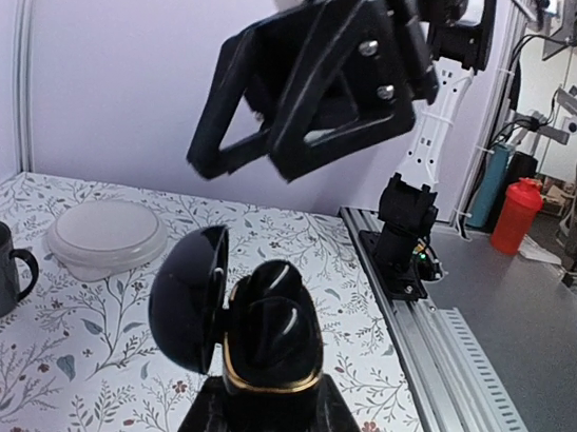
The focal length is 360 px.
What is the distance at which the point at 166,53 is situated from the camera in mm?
610

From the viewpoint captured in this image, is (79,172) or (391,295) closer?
(391,295)

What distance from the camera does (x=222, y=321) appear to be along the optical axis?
8.1 cm

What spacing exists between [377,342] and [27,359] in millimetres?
390

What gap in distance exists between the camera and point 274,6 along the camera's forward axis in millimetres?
585

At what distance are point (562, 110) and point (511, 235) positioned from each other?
33.3 cm

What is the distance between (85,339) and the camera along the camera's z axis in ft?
1.050

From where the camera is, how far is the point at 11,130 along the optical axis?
601 mm

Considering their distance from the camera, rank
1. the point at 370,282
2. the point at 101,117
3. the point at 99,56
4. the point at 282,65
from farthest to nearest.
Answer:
the point at 101,117 > the point at 99,56 > the point at 370,282 > the point at 282,65

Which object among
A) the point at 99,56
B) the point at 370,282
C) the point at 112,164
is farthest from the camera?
the point at 112,164

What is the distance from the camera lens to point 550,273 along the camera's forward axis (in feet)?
2.205

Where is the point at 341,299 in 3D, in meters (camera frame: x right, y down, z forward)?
(0.073, 0.115, 0.482)

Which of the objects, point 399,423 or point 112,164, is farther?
point 112,164

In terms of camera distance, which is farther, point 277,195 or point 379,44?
point 277,195

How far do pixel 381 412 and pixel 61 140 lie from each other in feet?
2.540

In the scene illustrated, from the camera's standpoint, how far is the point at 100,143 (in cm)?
67.8

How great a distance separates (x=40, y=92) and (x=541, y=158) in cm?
439.0

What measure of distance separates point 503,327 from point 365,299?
0.757 ft

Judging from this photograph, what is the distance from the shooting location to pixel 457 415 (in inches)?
12.49

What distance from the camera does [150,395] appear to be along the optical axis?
0.932 ft

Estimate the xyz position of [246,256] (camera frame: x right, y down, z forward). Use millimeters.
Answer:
(-63, 61, 535)

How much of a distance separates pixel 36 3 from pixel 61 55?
0.460 ft

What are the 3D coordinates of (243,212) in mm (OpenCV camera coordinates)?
(-85, -7, 670)
